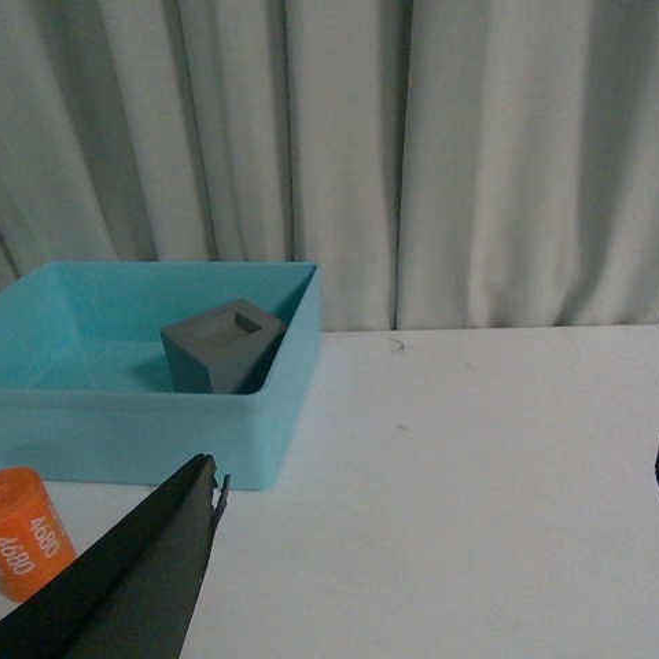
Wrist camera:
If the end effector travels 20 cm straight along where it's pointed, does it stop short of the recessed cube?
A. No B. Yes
B.
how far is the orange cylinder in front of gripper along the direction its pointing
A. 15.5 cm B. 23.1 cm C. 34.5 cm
A.
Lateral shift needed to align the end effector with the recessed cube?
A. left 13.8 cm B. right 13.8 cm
A.
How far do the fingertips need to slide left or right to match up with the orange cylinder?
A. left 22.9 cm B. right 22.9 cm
A.
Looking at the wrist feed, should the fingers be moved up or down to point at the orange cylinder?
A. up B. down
B.
